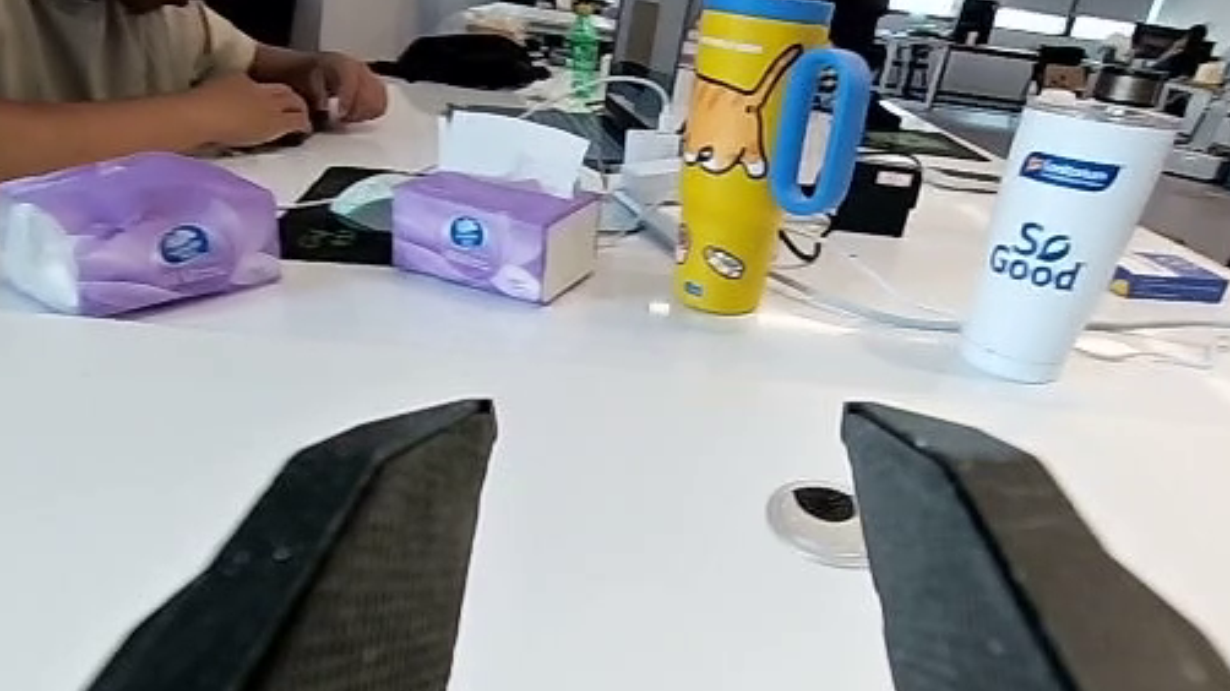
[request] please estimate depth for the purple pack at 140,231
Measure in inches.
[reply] Its depth is about 16.5 in.
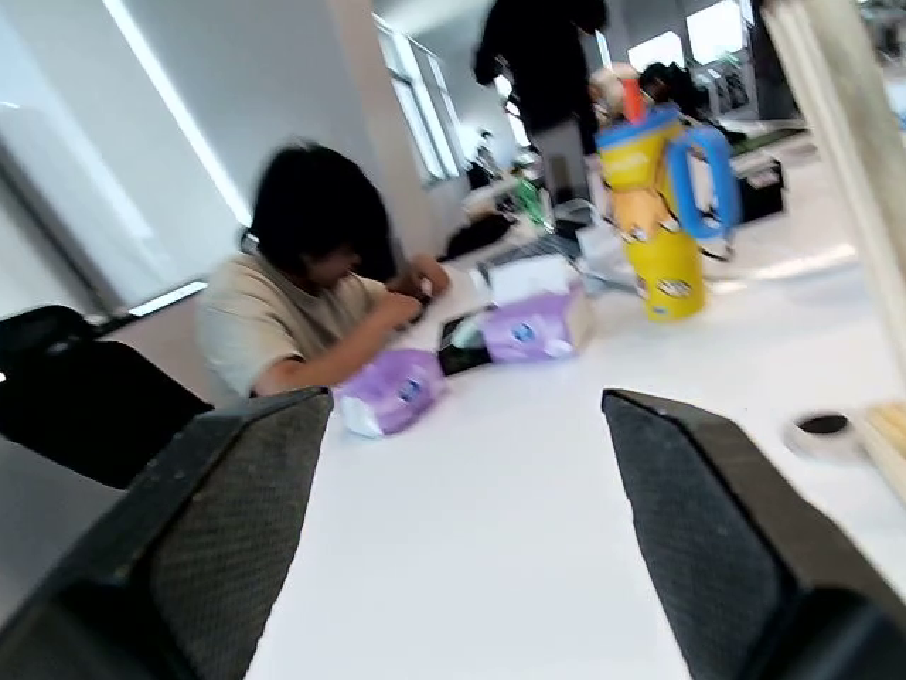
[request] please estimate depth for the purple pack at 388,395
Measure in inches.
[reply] Its depth is about 20.4 in.
